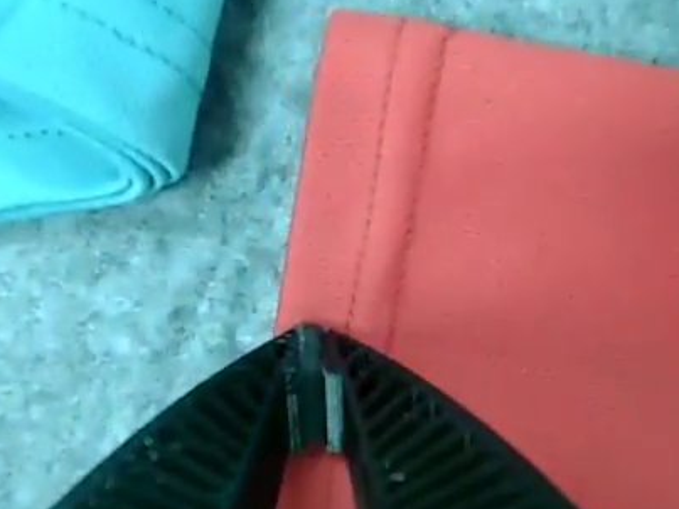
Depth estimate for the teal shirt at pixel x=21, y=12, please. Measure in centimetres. The depth is 9.3 cm.
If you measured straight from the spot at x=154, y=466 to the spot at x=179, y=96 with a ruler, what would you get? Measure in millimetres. My estimate is 49 mm.
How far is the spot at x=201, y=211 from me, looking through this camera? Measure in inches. I'd say 5.0 in.
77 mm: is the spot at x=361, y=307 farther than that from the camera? Yes.
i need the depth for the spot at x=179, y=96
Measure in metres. Looks like 0.108 m.
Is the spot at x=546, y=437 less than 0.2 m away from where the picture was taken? Yes.
